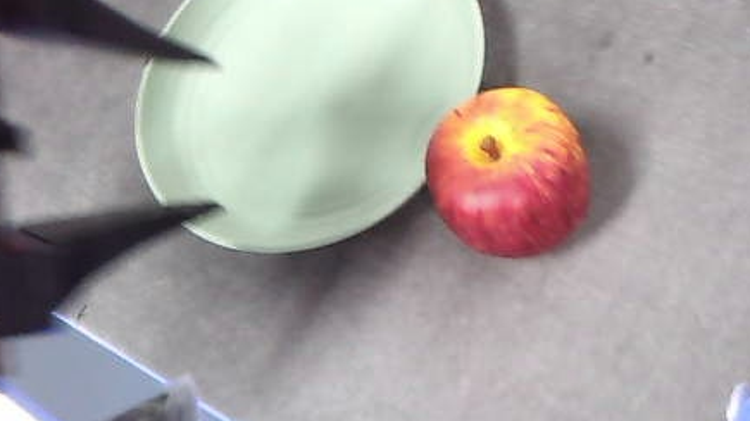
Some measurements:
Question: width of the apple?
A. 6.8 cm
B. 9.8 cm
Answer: A

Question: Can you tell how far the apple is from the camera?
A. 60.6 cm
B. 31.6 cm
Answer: B

